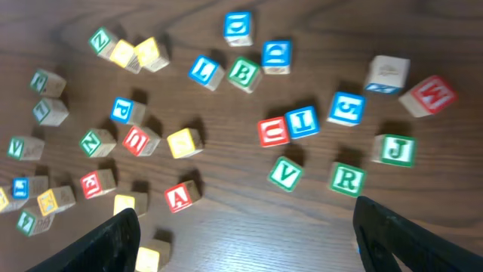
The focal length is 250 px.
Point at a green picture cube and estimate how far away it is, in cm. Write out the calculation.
Position in the image: (348, 176)
Edges: (342, 193), (350, 165)
Size in the image = sqrt((350 - 342)^2 + (193 - 165)^2) = 29 px
Real size ≈ 3.0 cm
Distance from the camera = focal length * real size / size in the image = 250 * 3.0 / 29 = 25.9 cm
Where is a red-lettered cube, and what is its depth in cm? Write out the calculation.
Position in the image: (272, 127)
Edges: (258, 135), (287, 129)
Size in the image = sqrt((287 - 258)^2 + (135 - 129)^2) = 30 px
Real size ≈ 3.2 cm
Distance from the camera = focal length * real size / size in the image = 250 * 3.2 / 30 = 26.7 cm
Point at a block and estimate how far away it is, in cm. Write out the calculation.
Position in the image: (432, 95)
Edges: (418, 84), (438, 112)
Size in the image = sqrt((438 - 418)^2 + (112 - 84)^2) = 34 px
Real size ≈ 3.3 cm
Distance from the camera = focal length * real size / size in the image = 250 * 3.3 / 34 = 24.3 cm
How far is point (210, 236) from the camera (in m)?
0.320
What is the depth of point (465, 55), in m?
0.263
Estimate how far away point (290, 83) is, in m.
0.307
